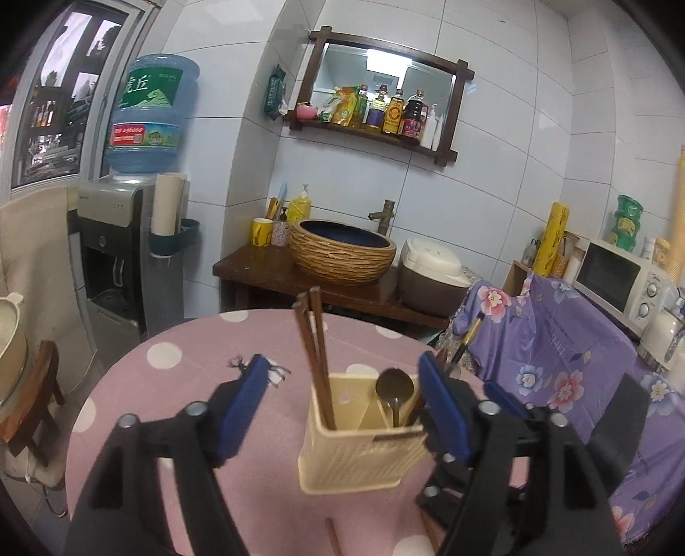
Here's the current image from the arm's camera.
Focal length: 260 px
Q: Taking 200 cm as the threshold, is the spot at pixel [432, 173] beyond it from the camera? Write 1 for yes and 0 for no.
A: 0
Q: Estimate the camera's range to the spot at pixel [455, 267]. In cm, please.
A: 73.4 cm
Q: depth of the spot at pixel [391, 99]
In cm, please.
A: 88.2 cm
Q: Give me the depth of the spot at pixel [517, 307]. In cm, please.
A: 80.6 cm
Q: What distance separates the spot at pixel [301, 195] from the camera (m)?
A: 1.093 m
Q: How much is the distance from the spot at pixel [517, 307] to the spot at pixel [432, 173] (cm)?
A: 68.7 cm
